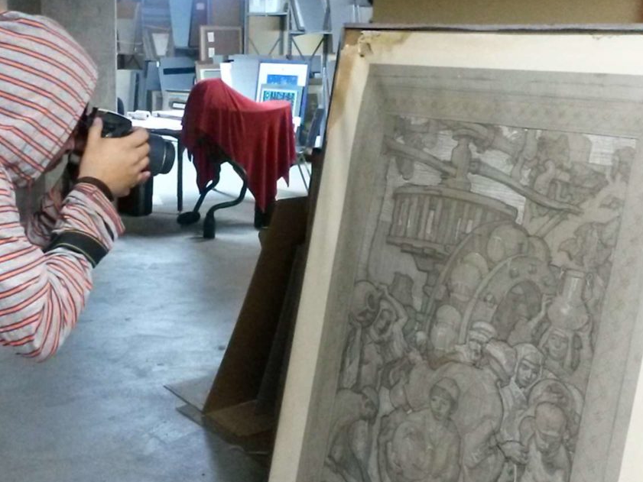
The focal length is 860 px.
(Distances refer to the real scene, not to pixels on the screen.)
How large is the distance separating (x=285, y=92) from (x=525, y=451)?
7.03 metres

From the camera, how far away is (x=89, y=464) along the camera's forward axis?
2.69 m

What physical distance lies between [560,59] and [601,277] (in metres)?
0.37

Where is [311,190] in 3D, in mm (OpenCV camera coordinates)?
(-24, -113, 1934)

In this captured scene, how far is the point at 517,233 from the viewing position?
59.0 inches

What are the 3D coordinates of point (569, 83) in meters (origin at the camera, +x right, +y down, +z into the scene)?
(0.40, -0.26, 1.46)

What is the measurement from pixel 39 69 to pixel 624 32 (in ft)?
3.00

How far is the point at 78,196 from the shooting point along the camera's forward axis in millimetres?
1135

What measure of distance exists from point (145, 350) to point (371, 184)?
7.34 feet

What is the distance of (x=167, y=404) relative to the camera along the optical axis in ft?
10.4

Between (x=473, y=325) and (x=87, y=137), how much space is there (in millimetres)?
755

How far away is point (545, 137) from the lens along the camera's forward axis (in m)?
1.48

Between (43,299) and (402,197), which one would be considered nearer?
(43,299)

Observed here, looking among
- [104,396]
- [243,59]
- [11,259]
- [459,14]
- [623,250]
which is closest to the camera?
[11,259]

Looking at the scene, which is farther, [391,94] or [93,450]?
[93,450]

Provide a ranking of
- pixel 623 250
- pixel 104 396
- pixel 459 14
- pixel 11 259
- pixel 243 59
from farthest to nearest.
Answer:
pixel 243 59, pixel 104 396, pixel 459 14, pixel 623 250, pixel 11 259

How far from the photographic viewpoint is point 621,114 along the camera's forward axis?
140cm

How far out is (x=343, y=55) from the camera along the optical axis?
182 cm

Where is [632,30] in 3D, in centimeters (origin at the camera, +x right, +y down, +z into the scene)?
(48, -33, 140)

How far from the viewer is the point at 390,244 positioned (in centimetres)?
169

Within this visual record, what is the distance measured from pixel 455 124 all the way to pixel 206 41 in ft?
29.0

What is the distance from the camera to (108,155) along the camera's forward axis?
117 cm

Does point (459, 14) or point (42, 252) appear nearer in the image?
point (42, 252)
